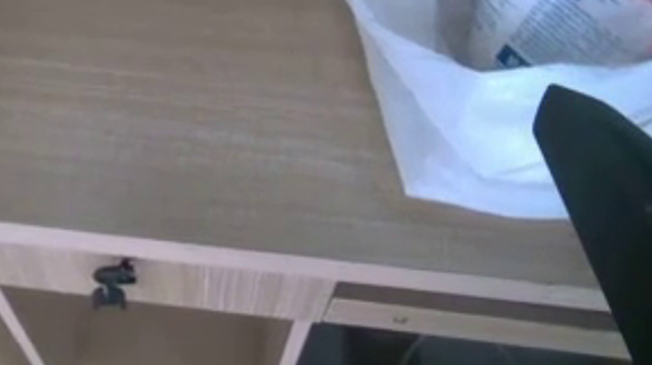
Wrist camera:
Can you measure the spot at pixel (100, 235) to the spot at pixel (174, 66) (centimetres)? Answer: 13.5cm
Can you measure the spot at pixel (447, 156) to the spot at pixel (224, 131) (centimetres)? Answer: 13.7cm
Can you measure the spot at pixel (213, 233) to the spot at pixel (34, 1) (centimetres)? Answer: 22.6cm
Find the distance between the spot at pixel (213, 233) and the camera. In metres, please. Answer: 0.438m
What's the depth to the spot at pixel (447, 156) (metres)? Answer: 0.445m
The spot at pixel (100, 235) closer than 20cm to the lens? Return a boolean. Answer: false
